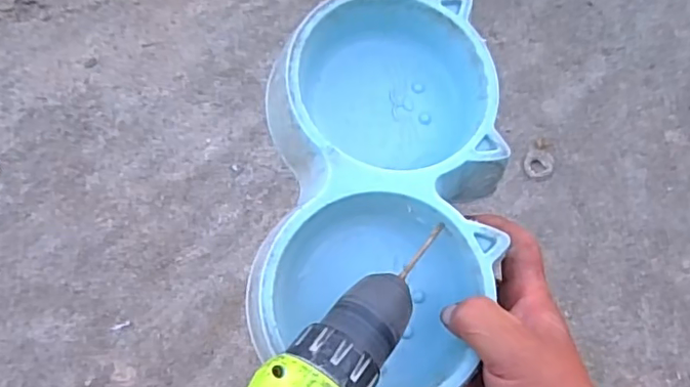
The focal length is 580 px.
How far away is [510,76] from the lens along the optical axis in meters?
1.268

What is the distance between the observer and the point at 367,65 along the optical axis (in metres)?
0.383

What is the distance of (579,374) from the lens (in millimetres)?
300

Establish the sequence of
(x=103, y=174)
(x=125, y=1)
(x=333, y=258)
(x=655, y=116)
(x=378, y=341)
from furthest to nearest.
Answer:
1. (x=125, y=1)
2. (x=655, y=116)
3. (x=103, y=174)
4. (x=333, y=258)
5. (x=378, y=341)

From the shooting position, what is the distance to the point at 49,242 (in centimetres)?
99.9

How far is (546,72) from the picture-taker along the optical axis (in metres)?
1.267

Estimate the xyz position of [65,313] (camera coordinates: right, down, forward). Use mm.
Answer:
(-427, 187, 930)

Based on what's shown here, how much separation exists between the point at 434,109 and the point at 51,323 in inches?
30.65

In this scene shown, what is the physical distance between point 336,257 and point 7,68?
3.554 feet

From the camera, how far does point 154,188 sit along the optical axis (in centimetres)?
106.1

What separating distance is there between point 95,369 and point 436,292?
0.709 metres

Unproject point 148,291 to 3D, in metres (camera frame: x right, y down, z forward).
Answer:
(-0.311, 0.157, 0.954)

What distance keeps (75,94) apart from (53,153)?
5.44 inches

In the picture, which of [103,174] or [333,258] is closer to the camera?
[333,258]

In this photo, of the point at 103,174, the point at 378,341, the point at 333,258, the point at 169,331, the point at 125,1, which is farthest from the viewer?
the point at 125,1

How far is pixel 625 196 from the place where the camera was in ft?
3.523

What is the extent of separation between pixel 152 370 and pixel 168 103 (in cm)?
52.1

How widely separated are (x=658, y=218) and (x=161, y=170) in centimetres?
91.4

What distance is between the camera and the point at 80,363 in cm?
89.0

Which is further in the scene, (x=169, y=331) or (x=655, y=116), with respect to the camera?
(x=655, y=116)

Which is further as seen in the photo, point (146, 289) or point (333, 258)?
point (146, 289)

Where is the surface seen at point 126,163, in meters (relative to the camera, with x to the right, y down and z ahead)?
(-0.387, -0.052, 1.087)

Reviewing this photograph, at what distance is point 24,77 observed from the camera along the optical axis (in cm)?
117.5
